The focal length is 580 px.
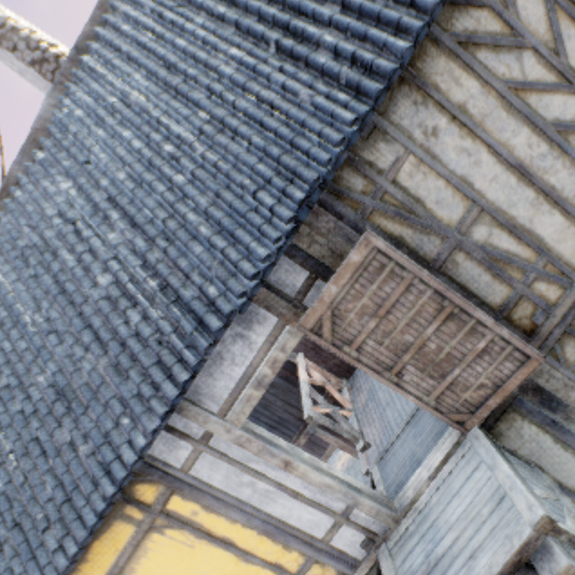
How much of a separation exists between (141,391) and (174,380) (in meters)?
0.37

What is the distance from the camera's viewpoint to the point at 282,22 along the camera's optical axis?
19.1ft

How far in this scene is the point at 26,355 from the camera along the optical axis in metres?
6.98

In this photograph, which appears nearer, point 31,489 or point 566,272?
point 566,272

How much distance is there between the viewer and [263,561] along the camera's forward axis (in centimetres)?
625

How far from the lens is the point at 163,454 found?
605cm

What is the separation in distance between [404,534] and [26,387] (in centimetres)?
451

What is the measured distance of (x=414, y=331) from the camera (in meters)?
5.51

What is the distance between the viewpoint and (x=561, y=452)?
6.03 metres

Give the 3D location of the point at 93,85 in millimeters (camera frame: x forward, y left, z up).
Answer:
(7699, 2191, 2275)

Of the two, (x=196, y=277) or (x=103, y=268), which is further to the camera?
(x=103, y=268)

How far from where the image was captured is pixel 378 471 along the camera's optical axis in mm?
7666

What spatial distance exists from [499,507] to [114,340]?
4.05 m

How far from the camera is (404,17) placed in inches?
192

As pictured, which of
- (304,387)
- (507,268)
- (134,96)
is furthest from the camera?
(304,387)

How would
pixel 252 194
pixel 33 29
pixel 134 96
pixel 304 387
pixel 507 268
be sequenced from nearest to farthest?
pixel 252 194, pixel 507 268, pixel 134 96, pixel 304 387, pixel 33 29

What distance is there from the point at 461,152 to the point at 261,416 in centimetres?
790

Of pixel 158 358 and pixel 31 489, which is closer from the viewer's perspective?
pixel 158 358

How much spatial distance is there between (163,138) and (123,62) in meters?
1.52

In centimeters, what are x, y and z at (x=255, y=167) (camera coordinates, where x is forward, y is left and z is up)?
(540, 23, 101)

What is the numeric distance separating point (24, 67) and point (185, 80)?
5945mm

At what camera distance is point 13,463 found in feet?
21.6

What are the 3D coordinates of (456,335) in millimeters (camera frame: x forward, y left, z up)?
(5460, -1658, -477)
